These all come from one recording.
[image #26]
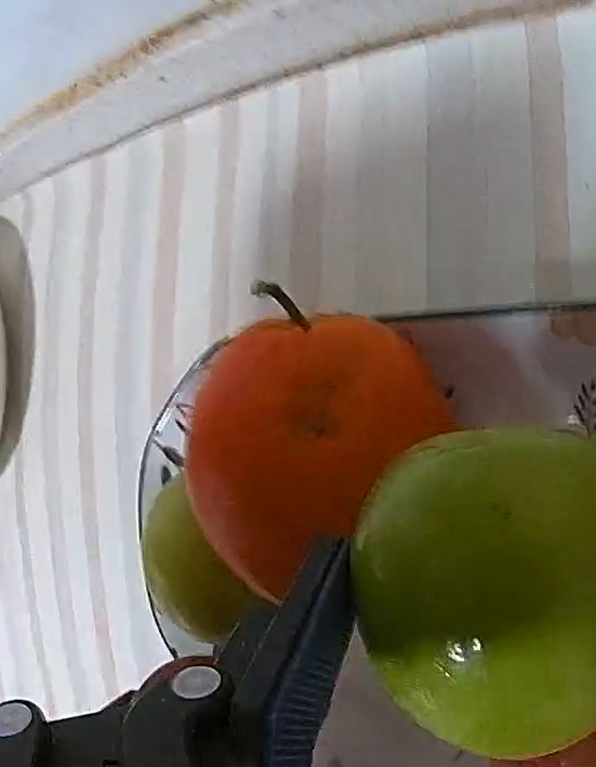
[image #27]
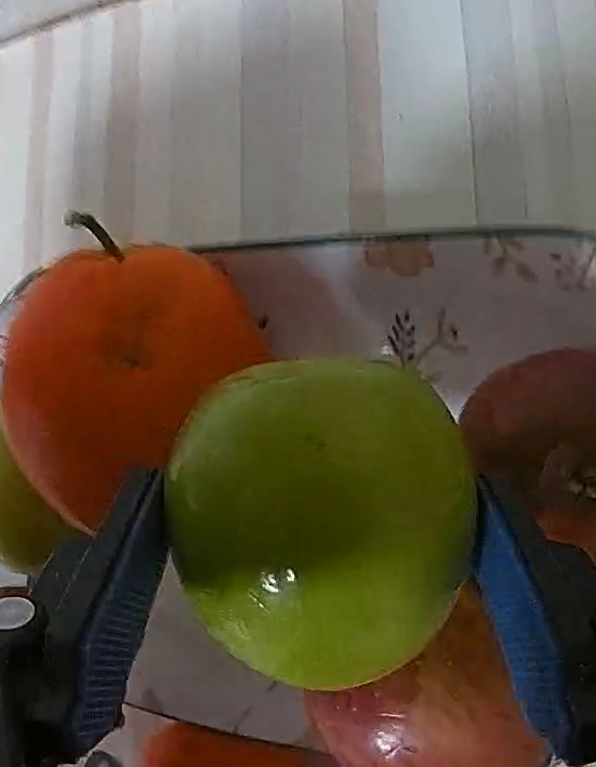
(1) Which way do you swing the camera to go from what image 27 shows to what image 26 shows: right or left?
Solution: left
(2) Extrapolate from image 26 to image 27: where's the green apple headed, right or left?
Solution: left
